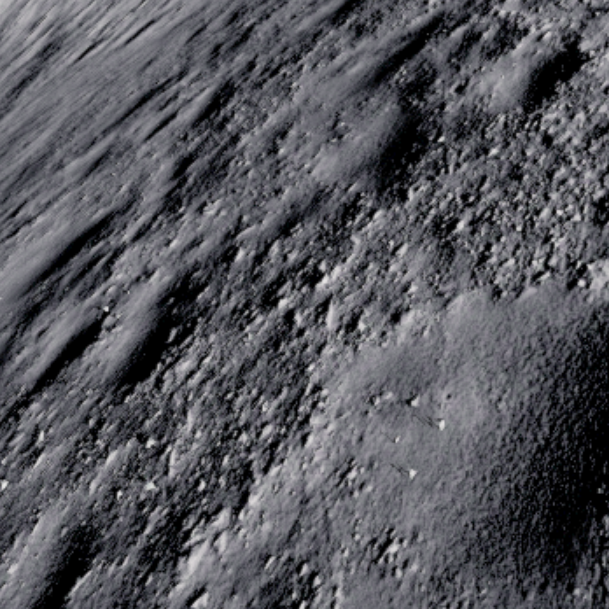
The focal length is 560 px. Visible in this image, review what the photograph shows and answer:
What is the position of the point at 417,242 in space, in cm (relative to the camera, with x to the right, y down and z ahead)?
(65, -36, 310)

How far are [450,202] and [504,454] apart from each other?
5.21 ft

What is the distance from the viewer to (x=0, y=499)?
402cm

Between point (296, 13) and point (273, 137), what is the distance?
389cm

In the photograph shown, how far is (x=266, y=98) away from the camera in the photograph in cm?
622

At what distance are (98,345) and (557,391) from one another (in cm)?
354

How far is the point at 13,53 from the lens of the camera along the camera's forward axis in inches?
989

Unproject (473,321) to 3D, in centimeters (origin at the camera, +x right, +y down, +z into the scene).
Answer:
(79, 7, 252)

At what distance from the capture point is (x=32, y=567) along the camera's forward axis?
133 inches

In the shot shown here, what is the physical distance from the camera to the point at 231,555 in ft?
8.51

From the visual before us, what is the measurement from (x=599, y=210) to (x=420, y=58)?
2832mm

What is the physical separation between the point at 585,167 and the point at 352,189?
65.3 inches

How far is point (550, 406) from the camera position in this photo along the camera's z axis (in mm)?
2047

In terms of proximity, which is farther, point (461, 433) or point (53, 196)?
point (53, 196)

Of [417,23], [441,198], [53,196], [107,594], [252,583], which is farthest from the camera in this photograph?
[53,196]

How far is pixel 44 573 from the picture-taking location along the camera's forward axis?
10.8 feet

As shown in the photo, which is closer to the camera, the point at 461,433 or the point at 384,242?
the point at 461,433

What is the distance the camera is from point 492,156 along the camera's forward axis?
3180 millimetres

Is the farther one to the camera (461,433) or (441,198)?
(441,198)

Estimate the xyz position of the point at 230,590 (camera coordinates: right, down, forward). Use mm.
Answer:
(-260, 1114, 2492)

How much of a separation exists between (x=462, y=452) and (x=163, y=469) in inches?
67.0

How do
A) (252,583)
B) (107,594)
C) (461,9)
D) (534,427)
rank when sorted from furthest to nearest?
(461,9)
(107,594)
(252,583)
(534,427)

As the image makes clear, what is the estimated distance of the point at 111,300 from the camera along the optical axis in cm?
503
